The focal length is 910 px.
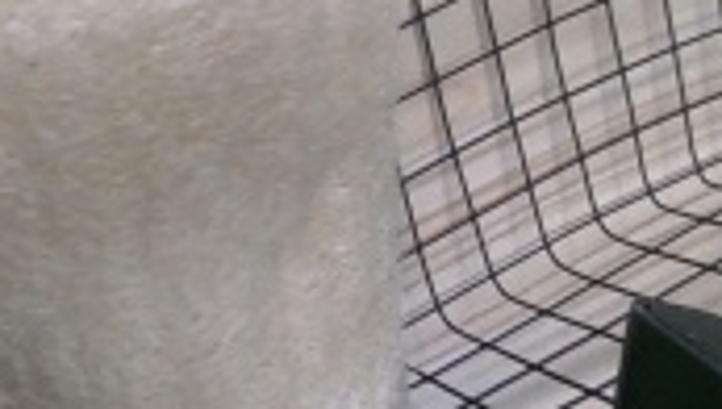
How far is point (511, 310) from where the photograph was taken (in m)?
0.188

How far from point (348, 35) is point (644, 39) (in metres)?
0.129

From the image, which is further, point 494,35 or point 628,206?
point 628,206

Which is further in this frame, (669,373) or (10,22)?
(669,373)

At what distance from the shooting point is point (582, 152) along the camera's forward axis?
0.627 feet

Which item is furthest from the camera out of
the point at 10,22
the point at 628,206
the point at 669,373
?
the point at 628,206

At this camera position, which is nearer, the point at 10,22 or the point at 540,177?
the point at 10,22

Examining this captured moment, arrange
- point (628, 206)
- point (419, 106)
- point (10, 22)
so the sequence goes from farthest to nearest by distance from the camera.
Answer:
1. point (628, 206)
2. point (419, 106)
3. point (10, 22)

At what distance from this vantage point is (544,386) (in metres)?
0.196

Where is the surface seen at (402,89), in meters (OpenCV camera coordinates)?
(0.007, -0.020, 0.170)

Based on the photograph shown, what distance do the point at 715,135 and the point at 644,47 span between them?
1.07 inches

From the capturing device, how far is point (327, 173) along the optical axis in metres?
0.082

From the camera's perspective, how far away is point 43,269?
75 millimetres

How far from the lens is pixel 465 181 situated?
0.585 feet

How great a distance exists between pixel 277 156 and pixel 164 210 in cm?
1.1

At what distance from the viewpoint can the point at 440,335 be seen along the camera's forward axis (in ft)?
0.593

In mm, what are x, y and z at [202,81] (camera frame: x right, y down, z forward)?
(-13, -10, 73)

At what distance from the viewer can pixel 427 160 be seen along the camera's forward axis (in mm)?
174

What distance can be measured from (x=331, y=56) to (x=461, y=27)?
99mm

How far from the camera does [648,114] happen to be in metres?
0.199

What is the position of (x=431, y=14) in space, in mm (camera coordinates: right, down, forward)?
(12, -34, 171)
